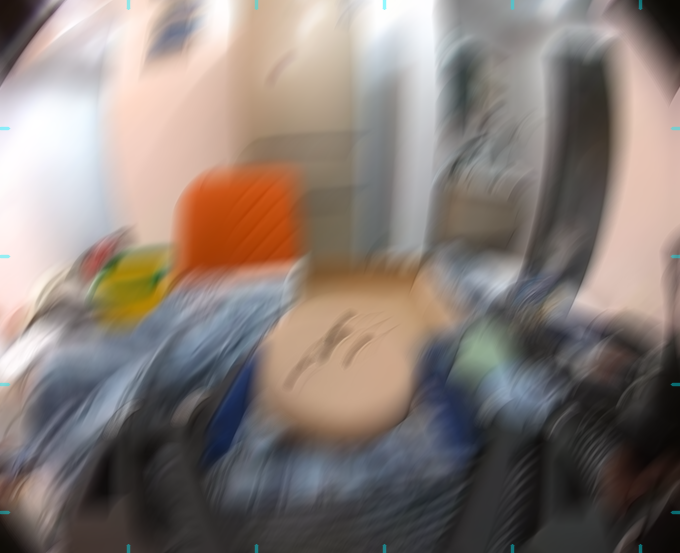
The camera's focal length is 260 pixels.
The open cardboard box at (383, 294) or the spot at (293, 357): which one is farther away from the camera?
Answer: open cardboard box at (383, 294)
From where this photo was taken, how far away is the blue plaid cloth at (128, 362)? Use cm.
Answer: 17.5
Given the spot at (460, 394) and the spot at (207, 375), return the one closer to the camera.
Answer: spot at (460, 394)
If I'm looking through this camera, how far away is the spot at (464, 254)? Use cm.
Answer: 213.4
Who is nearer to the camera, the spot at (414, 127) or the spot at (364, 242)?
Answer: spot at (414, 127)
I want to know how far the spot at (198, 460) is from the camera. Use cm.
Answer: 4.8
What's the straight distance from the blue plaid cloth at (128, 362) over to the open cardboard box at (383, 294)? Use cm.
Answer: 38.9
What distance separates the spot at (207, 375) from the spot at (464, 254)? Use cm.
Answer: 229.0
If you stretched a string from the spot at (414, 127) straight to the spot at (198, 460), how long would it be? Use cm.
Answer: 138.5
